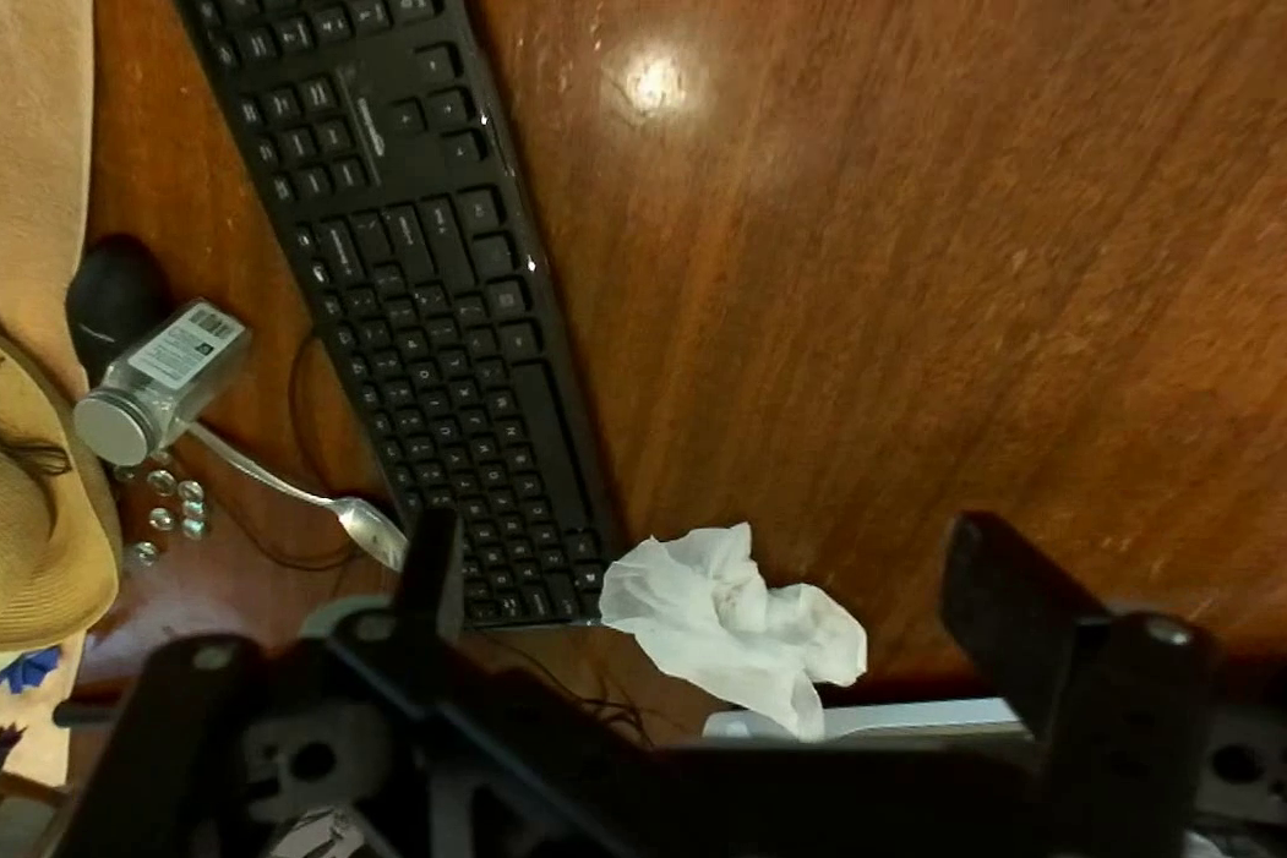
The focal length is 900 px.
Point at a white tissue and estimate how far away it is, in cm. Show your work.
Position in the image: (753, 640)
Endpoints: (640, 543), (815, 689)
Size in the image = sqrt((815 - 640)**2 + (689 - 543)**2) = 228 px
Physical size ~ 13.2 cm
Depth = focal length * physical size / size in the image = 900 * 13.2 / 228 = 52.1 cm
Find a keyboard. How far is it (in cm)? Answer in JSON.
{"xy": [352, 83], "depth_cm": 41.3}
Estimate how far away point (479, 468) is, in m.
0.520
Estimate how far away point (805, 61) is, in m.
0.366
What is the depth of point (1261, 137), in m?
0.336
